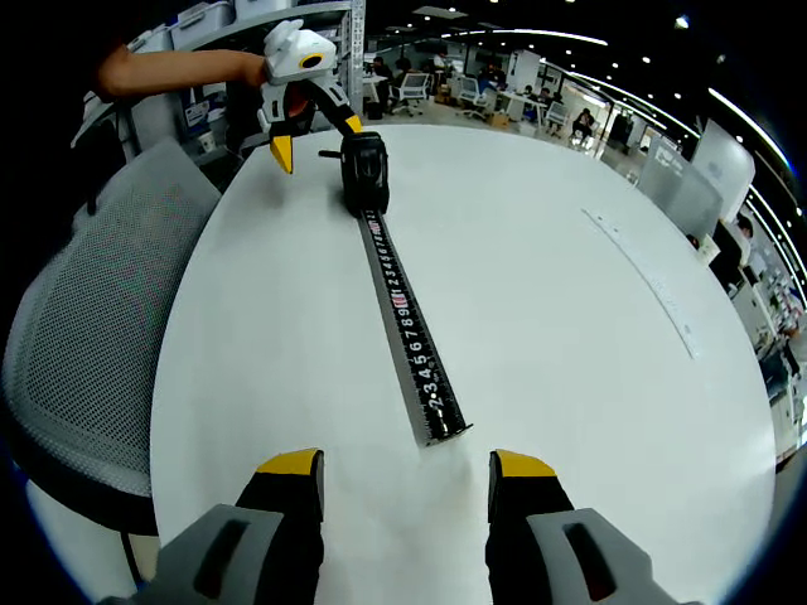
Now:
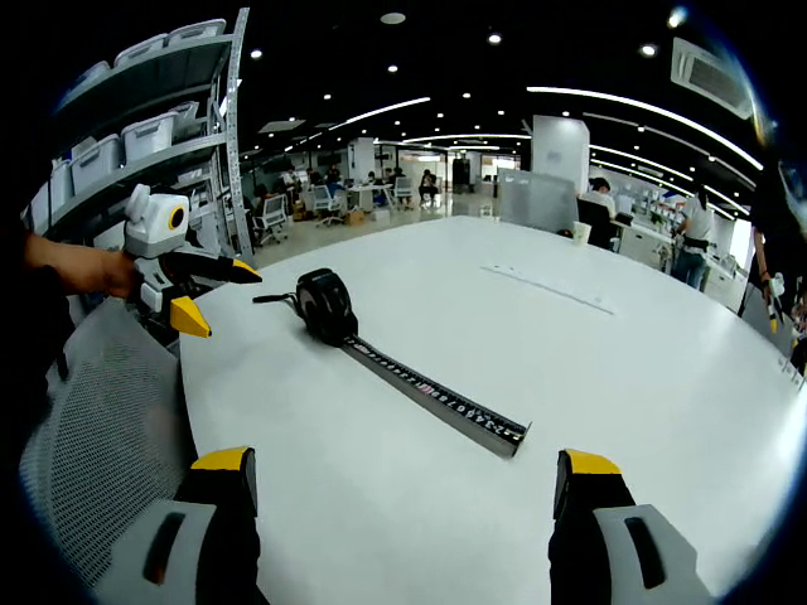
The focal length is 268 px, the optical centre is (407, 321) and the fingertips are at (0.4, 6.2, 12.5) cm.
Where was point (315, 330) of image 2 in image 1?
[345, 194]
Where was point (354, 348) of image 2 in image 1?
[368, 224]
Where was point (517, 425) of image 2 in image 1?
[458, 414]
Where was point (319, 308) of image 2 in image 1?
[349, 171]
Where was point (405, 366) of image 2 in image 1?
[401, 265]
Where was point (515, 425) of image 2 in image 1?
[456, 412]
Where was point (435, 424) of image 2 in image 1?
[379, 347]
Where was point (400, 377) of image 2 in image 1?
[384, 273]
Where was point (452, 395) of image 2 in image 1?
[420, 324]
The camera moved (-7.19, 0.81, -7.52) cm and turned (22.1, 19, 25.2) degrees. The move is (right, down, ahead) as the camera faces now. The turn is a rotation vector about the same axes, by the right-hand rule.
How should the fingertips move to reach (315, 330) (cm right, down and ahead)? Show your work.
In image 1: (345, 194)
Lens distortion: small
Without the rotation = (345, 194) rotated by (-22.1, -19, -25.2) degrees = (219, 353)
Shift in x = 219 - 315 = -96 px
Pixels from centre = 219 - 407 = -188 px
Depth = (focal length * move right - pixels from centre * move ahead) / shift = (268 * (-7.19) - (-188) * (-7.52)) / (-96) = (-1926.92 - 1413.76) / (-96) = -3340.68 / (-96) = 34.8 cm
Right of the camera ≈ -12.4 cm
Down from the camera ≈ 1.2 cm
Offset = (right, down, depth) - fingertips = (-12.4, 1.2, 34.8) - (0.4, 6.2, 12.5) = (-12.8, -5.0, 22.3) cm
Between the fingers? no
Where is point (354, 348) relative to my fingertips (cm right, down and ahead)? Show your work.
In image 1: (368, 224)
Lens distortion: small
Without the rotation = (368, 224) rotated by (-22.1, -19, -25.2) degrees = (256, 372)
Shift in x = 256 - 354 = -98 px
Pixels from centre = 256 - 407 = -151 px
Depth = (focal length * move right - pixels from centre * move ahead) / shift = (268 * (-7.19) - (-151) * (-7.52)) / (-98) = (-1926.92 - 1135.52) / (-98) = -3062.44 / (-98) = 31.2 cm
Right of the camera = (x - centre x) * depth / focal length = (354 - 407) * 31.2 / 268 = -6.2 cm
Down from the camera = (y - centre y) * depth / focal length = (348 - 321) * 31.2 / 268 = 3.1 cm
Offset = (right, down, depth) - fingertips = (-6.2, 3.1, 31.2) - (0.4, 6.2, 12.5) = (-6.6, -3.1, 18.7) cm
Between the fingers? no
